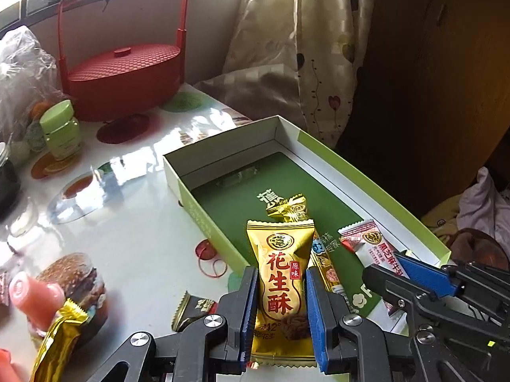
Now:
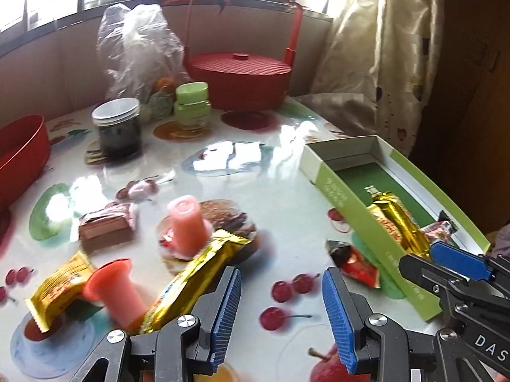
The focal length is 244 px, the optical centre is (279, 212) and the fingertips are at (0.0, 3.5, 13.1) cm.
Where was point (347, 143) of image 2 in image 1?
[240, 133]
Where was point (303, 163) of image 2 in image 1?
[169, 180]
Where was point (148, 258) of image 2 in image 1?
[23, 336]
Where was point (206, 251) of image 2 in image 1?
[47, 335]
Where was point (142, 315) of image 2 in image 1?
out of view
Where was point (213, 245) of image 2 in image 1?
[54, 326]
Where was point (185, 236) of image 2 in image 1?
[35, 314]
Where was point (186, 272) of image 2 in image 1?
[35, 361]
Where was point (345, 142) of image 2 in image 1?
[237, 133]
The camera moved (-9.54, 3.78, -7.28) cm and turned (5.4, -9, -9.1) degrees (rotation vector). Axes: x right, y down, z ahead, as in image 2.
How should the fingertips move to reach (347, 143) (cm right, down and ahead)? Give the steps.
Same point in image 1: (240, 133)
Lens distortion: too large to triangulate
Depth ≈ 32.8 cm
Right of the camera ≈ 9.8 cm
Down from the camera ≈ -9.7 cm
Offset = (right, down, depth) - fingertips = (9.8, -9.7, 32.8) - (0.0, 3.5, 13.1) = (9.8, -13.2, 19.7) cm
Would the fingertips close on that exact spot? no
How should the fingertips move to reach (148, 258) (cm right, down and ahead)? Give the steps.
Same point in image 1: (23, 336)
Lens distortion: too large to triangulate
Depth ≈ 18.7 cm
Right of the camera ≈ -11.3 cm
Down from the camera ≈ 4.0 cm
Offset = (right, down, depth) - fingertips = (-11.3, 4.0, 18.7) - (0.0, 3.5, 13.1) = (-11.3, 0.5, 5.6) cm
Would the fingertips close on that exact spot? no
